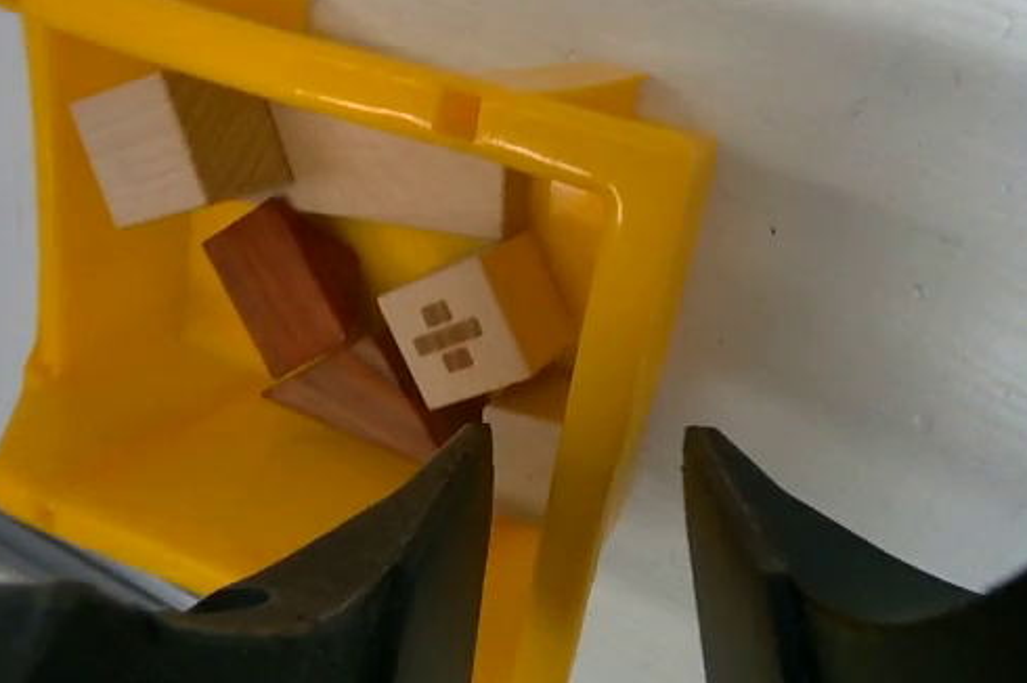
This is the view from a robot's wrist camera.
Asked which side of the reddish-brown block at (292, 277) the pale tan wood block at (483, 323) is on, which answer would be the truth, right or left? right
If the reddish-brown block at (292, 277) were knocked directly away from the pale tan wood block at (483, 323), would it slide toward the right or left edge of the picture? left
